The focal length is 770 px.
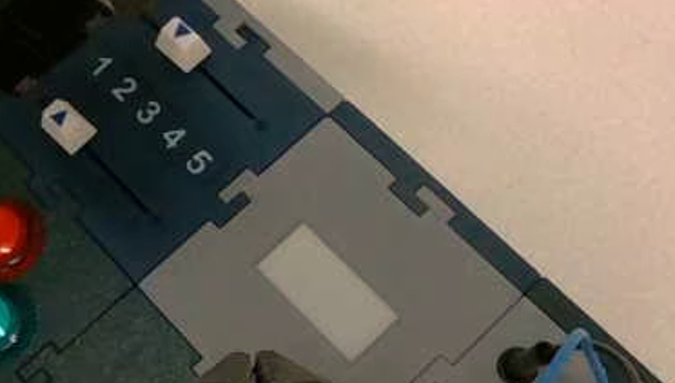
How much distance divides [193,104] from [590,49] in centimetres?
22.4

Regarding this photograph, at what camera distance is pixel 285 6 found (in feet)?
1.401

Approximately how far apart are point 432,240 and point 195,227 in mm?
88

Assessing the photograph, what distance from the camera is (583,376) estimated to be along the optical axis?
0.912 feet

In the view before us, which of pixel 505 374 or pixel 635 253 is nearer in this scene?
pixel 505 374

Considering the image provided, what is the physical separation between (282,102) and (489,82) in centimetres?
14.7

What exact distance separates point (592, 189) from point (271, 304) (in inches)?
7.58

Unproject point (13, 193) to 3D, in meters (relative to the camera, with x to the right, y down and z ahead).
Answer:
(-0.126, 0.000, 0.286)

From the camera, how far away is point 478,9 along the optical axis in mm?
433

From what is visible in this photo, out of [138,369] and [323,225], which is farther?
[323,225]

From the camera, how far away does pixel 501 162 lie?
0.402 meters

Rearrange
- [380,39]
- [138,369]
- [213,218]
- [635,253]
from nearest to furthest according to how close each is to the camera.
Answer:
[138,369]
[213,218]
[635,253]
[380,39]

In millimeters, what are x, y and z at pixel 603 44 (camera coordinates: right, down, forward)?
(133, -74, 430)

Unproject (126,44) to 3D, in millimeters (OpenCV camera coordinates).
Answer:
(-87, -61, 313)

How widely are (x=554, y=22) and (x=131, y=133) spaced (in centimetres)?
24.2

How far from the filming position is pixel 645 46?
43.1 centimetres

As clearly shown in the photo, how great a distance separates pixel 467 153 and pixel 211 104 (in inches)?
5.88

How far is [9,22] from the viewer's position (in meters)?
0.170

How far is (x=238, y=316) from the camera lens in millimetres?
277

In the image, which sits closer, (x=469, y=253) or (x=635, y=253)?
(x=469, y=253)

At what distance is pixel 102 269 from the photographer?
0.279 metres

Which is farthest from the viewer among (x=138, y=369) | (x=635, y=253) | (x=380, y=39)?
(x=380, y=39)

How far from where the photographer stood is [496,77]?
419mm
